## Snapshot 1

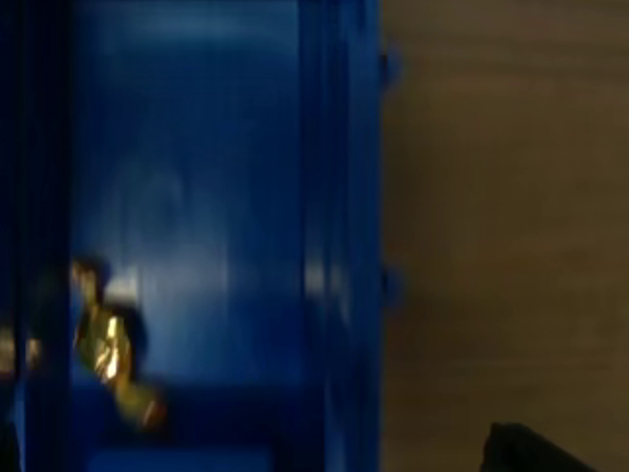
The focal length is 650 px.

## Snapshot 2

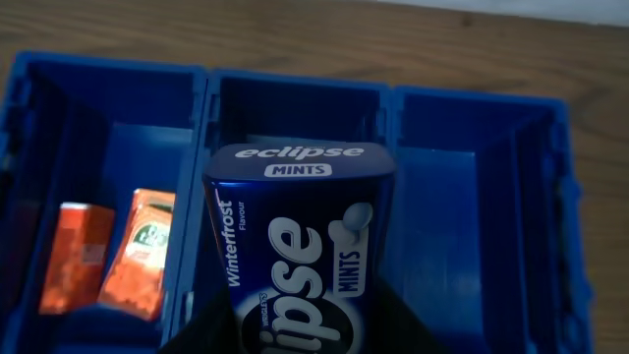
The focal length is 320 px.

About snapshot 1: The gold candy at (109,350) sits 21.2 cm from the camera.
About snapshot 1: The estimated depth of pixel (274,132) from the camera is 22.9 cm.
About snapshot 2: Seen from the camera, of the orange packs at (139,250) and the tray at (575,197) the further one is the orange packs.
